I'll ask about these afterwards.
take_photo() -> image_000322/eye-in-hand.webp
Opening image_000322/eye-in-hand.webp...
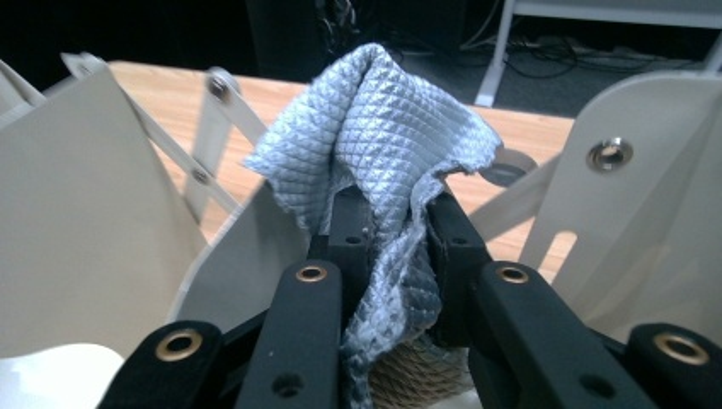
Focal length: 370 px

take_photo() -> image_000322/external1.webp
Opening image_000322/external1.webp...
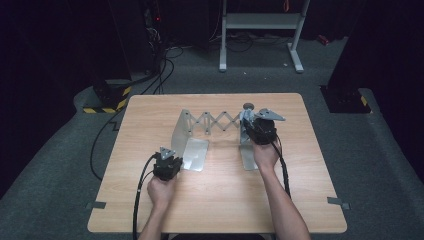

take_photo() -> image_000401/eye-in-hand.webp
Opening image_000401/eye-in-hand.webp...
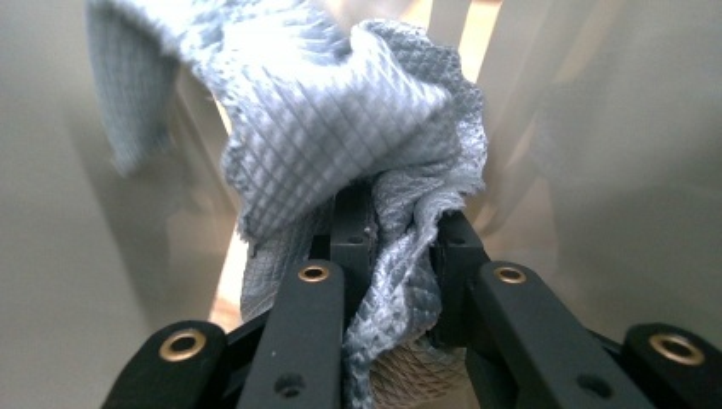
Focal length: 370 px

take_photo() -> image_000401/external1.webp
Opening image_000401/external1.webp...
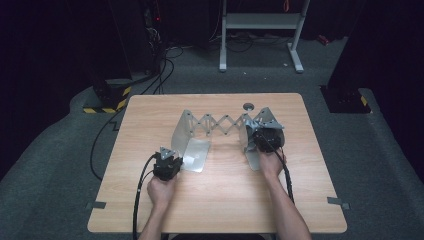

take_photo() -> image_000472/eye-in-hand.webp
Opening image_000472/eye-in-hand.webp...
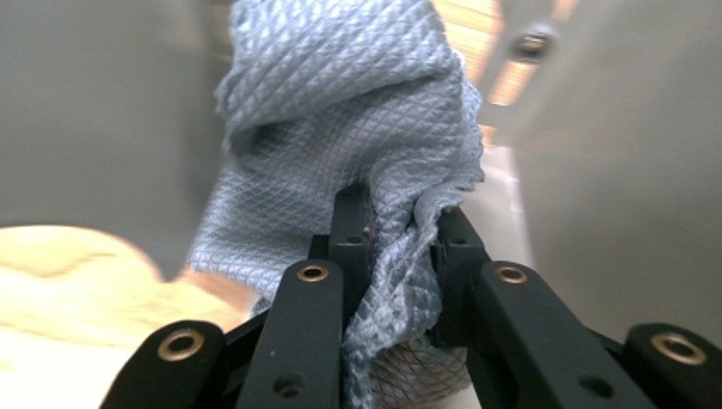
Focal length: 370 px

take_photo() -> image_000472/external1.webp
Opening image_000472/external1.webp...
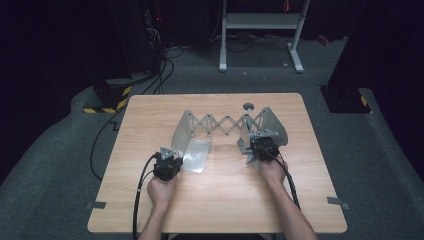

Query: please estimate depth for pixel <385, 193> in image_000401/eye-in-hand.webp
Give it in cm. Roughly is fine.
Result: 10 cm
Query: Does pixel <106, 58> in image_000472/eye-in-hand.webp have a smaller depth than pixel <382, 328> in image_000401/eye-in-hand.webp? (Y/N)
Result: N
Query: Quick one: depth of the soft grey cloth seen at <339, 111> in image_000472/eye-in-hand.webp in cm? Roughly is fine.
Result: 9 cm
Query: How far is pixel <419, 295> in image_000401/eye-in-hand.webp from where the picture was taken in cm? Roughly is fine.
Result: 8 cm
